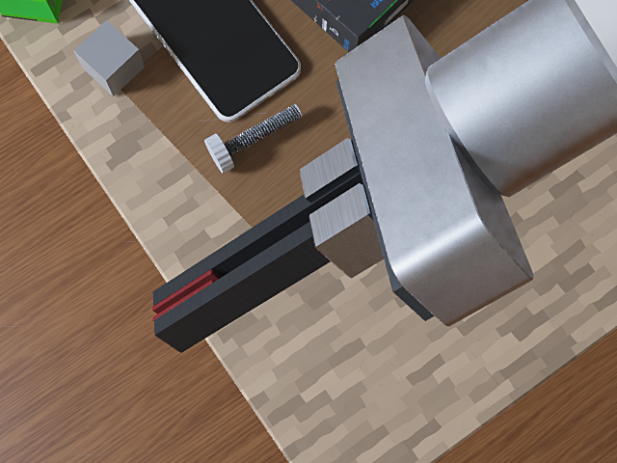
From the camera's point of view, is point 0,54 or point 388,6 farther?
point 0,54

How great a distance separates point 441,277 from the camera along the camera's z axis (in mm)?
368

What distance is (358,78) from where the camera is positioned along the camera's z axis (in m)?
0.443

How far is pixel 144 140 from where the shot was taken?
2.602ft

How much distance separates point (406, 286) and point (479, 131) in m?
0.065

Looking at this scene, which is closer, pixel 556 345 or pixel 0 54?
pixel 556 345

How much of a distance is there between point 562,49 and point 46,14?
0.530 m

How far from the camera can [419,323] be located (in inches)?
30.12

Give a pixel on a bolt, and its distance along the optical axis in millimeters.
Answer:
(248, 137), 774 millimeters

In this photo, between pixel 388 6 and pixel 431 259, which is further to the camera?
pixel 388 6

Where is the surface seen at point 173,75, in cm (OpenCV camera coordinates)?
(-10.6, -12.2, 80.3)

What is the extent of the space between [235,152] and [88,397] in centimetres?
88.5

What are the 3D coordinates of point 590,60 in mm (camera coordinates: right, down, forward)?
(101, -61, 368)

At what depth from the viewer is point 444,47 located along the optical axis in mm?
814

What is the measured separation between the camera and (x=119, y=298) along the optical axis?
1592 millimetres

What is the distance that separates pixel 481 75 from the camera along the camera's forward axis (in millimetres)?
383

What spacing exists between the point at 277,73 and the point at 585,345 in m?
0.311

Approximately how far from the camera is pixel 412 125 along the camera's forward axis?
15.90 inches
